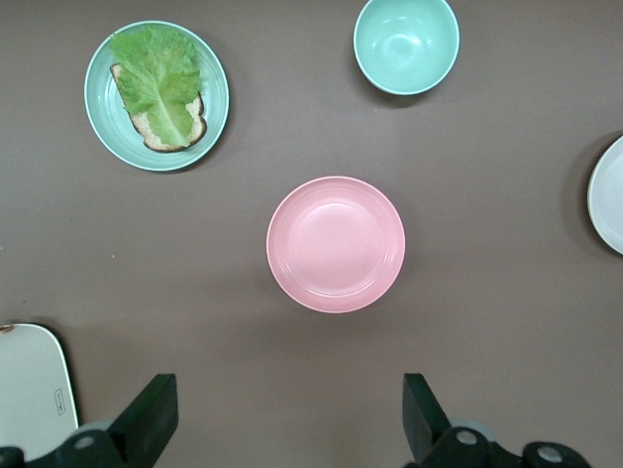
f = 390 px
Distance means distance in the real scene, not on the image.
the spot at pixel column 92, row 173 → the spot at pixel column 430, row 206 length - 50.0cm
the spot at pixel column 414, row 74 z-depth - 52.9cm
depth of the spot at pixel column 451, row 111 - 54.7cm
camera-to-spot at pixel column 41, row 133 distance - 55.8cm
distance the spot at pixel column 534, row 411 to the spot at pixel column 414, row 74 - 55.1cm
